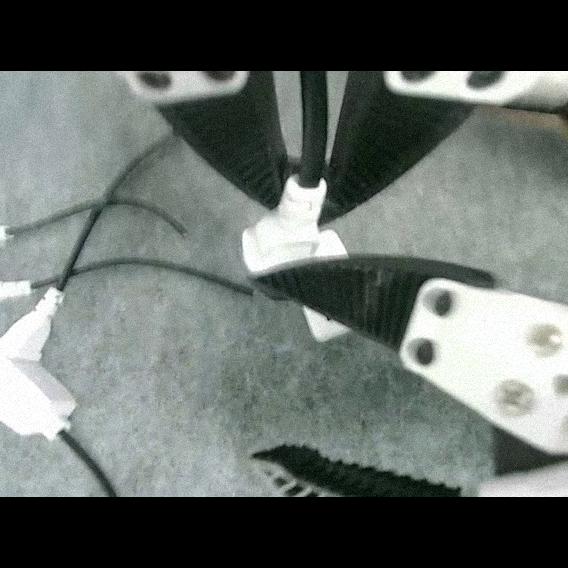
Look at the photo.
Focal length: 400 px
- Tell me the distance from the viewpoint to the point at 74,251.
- Measured from the camera, the point at 74,251 is 22.4 cm away.
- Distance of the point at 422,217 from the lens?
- The distance between the lens and the point at 422,217 is 21.2 cm.
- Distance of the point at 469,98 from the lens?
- From the lens, the point at 469,98 is about 7.2 cm away.
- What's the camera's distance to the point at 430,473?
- The distance from the camera to the point at 430,473 is 18.1 cm.
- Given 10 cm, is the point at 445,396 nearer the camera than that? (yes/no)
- No.
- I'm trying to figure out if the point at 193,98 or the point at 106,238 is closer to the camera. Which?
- Out of the point at 193,98 and the point at 106,238, closest to the camera is the point at 193,98.
